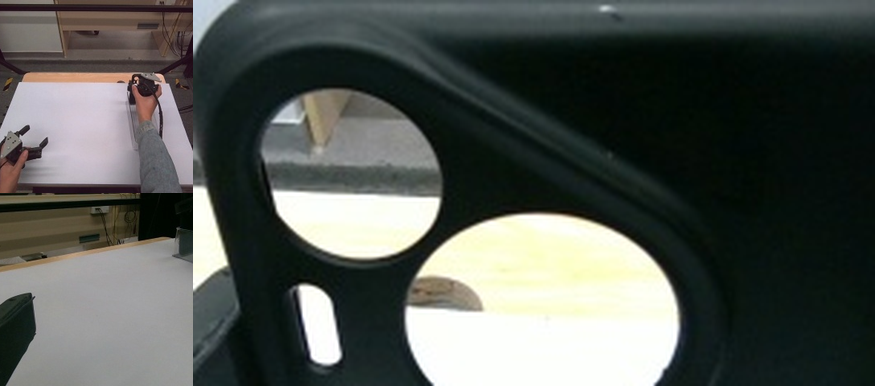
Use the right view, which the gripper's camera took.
- depth of point (630, 347): 23.3 cm.
- depth of the black phone case @ (802, 258): 5.9 cm.
- depth of point (346, 187): 139.2 cm.
- depth of point (371, 333): 6.7 cm.
